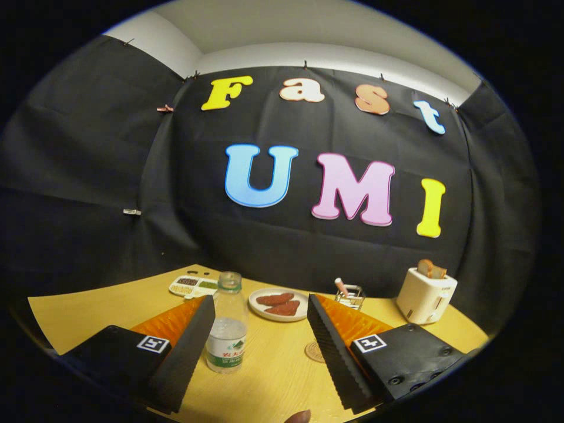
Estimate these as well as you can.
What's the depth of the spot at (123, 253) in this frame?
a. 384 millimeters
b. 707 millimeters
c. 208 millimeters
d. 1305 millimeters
b
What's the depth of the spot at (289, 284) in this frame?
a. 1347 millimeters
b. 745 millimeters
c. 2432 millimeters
b
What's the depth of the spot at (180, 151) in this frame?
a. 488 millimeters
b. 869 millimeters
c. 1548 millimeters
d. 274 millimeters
b
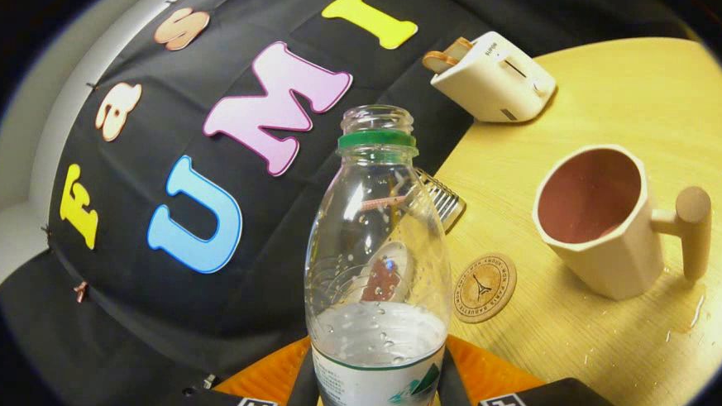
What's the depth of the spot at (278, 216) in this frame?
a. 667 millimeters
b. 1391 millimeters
a
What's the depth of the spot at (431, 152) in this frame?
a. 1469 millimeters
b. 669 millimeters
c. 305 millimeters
b
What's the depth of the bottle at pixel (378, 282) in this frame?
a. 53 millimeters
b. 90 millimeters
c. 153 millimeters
b
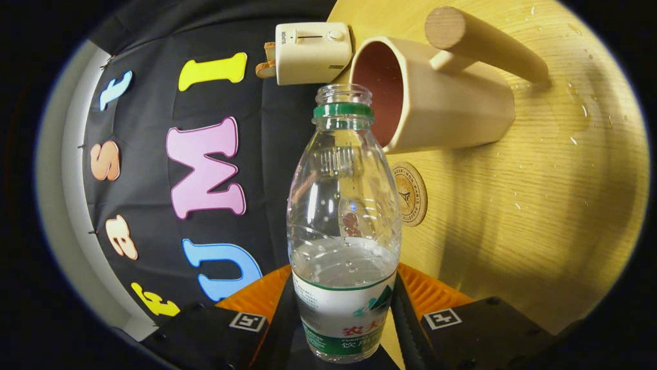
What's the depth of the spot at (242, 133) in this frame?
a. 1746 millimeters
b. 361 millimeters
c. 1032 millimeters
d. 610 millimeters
d
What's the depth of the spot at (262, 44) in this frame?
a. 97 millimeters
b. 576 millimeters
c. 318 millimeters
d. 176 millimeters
b
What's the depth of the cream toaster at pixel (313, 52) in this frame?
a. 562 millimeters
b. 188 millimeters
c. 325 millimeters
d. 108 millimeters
c
